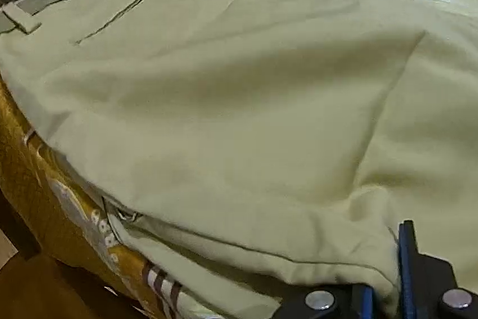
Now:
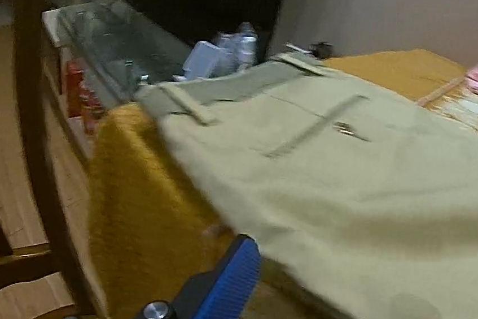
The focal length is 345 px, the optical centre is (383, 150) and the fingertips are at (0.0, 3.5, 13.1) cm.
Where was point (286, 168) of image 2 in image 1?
[86, 50]
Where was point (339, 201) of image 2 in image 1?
[125, 70]
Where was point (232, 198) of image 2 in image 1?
[26, 97]
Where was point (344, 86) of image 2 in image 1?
out of view
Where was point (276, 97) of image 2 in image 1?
out of view
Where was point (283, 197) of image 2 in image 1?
[69, 79]
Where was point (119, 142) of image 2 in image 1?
out of view
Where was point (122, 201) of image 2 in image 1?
[0, 132]
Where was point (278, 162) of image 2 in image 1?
[82, 44]
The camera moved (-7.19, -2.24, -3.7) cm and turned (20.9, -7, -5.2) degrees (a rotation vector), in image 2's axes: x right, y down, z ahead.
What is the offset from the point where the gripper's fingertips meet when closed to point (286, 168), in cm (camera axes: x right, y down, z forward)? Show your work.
In image 1: (86, 50)
Lens distortion: too large to triangulate
Depth by eye ≈ 17.9 cm
Right of the camera = (x − centre x) × depth / focal length = (286 − 383) × 17.9 / 345 = -5.0 cm
Down from the camera = (y − centre y) × depth / focal length = (168 − 150) × 17.9 / 345 = 0.9 cm
From the fingertips = (right, down, depth) − fingertips = (-5.0, 0.9, 17.9) − (0.0, 3.5, 13.1) = (-5.0, -2.6, 4.8) cm
Between the fingers? no
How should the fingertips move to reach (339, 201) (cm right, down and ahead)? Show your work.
In image 1: (125, 70)
Lens distortion: too large to triangulate
Depth by eye ≈ 16.8 cm
Right of the camera = (x − centre x) × depth / focal length = (339 − 383) × 16.8 / 345 = -2.1 cm
Down from the camera = (y − centre y) × depth / focal length = (201 − 150) × 16.8 / 345 = 2.5 cm
From the fingertips = (right, down, depth) − fingertips = (-2.1, 2.5, 16.8) − (0.0, 3.5, 13.1) = (-2.1, -1.0, 3.7) cm
Between the fingers? no
